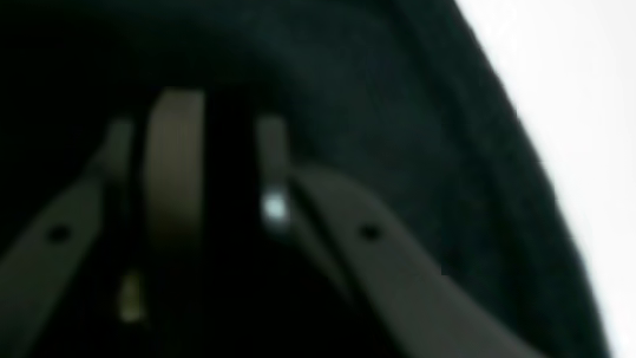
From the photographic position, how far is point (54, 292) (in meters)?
0.070

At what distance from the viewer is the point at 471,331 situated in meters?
0.070

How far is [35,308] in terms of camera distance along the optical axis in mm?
67

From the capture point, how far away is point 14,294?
69 mm

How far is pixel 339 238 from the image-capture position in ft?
0.278

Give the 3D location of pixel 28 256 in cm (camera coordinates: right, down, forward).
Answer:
(-3.6, 1.0, 7.5)

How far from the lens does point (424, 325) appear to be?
0.070m

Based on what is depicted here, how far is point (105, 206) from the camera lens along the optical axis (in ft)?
0.289

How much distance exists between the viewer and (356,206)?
0.091 metres

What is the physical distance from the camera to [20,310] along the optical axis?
0.066 meters
